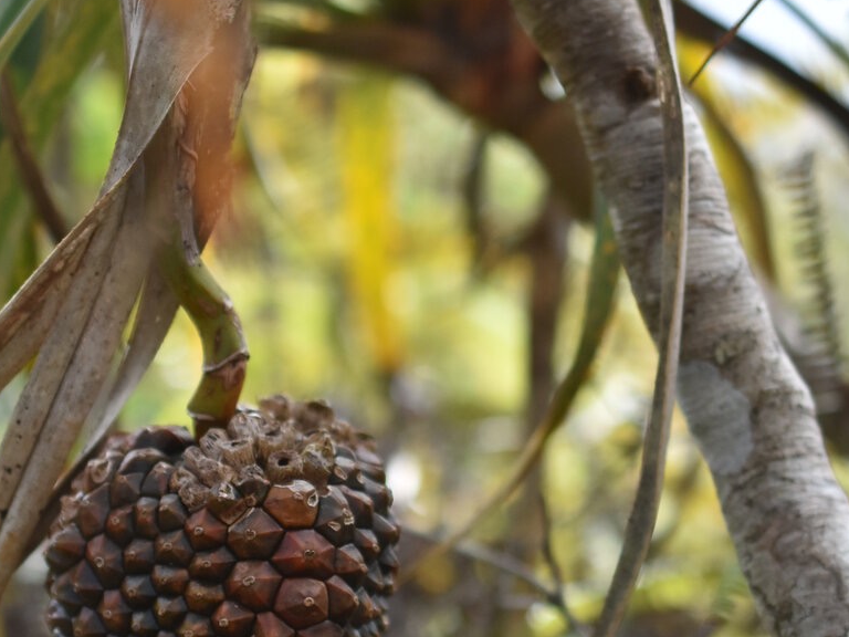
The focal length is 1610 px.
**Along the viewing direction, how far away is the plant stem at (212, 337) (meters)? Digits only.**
0.358

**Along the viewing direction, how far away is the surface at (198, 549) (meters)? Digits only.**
0.348

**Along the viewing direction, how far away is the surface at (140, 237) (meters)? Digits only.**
0.349

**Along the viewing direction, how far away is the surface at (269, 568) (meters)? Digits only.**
0.345

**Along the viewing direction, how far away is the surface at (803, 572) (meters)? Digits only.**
0.341

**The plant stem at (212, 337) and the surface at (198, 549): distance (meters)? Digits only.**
0.048

